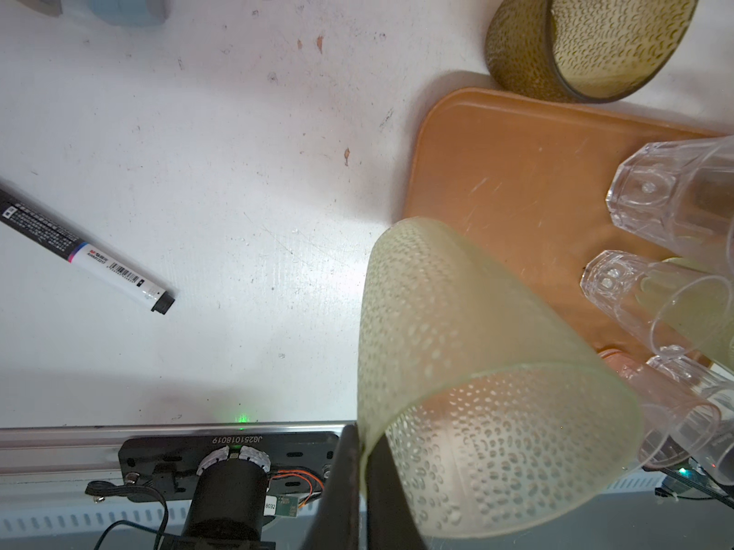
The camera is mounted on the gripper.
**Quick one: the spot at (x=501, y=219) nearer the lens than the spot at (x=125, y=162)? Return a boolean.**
false

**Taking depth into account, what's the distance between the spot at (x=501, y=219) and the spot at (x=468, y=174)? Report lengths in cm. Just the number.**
4.7

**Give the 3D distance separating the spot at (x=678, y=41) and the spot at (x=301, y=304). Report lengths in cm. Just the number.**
25.7

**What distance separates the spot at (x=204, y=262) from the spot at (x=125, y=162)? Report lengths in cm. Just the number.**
7.5

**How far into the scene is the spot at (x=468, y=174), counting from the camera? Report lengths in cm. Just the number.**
23.0

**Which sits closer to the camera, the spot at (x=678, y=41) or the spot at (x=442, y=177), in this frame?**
spot at (x=678, y=41)

